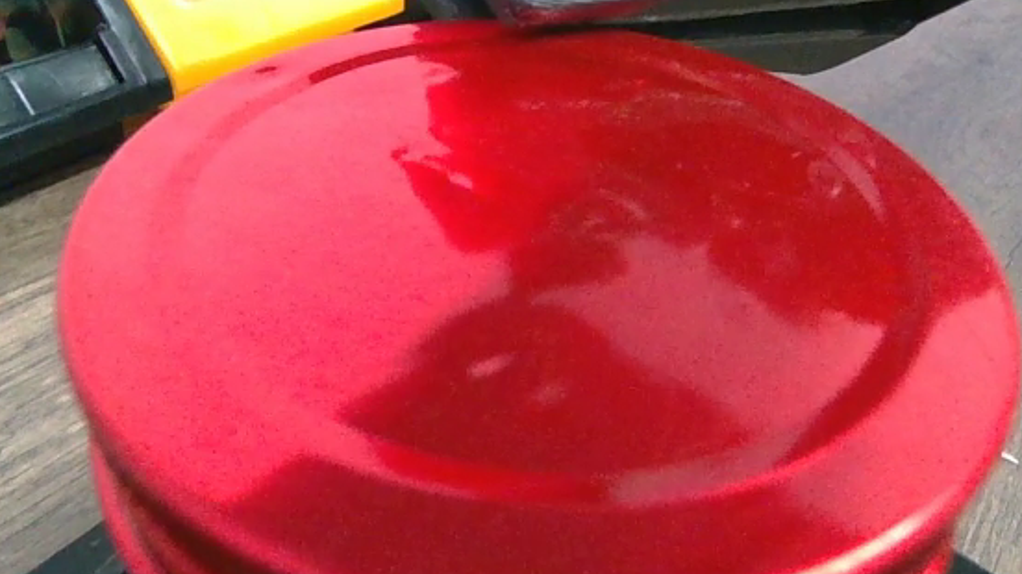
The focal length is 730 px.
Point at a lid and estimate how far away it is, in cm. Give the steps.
Location: (493, 330)
Endpoints: (62, 328), (1015, 328)
Apparent size = 1015 - 62 = 953 px
Physical size ≈ 6.6 cm
Distance from the camera = focal length * physical size / apparent size = 730 * 6.6 / 953 = 5.1 cm
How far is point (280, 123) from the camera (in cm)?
6.4
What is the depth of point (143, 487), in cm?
4.2
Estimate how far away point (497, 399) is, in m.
0.046
